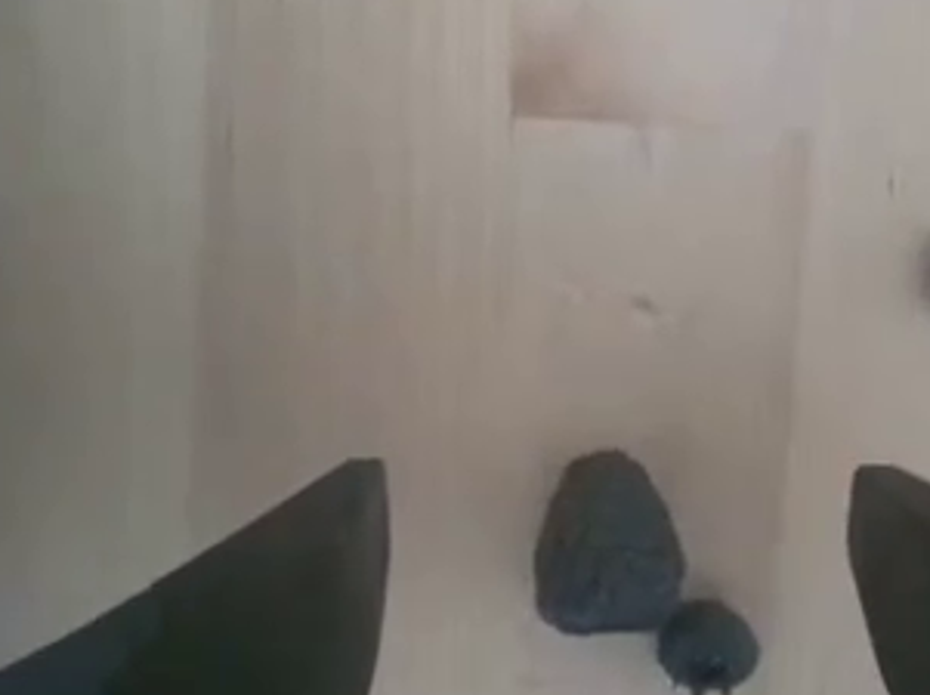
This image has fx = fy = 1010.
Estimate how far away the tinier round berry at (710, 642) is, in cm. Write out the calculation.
Physical size ≈ 1.4 cm
Edge pixels: (674, 680), (739, 614)
Apparent size = √((739 − 674)² + (680 − 614)²) = 93 px
Distance from the camera = focal length × physical size / apparent size = 1010 × 1.4 / 93 = 15.2 cm
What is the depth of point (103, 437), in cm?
15.8
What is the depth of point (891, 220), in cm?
15.7
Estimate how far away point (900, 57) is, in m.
0.155
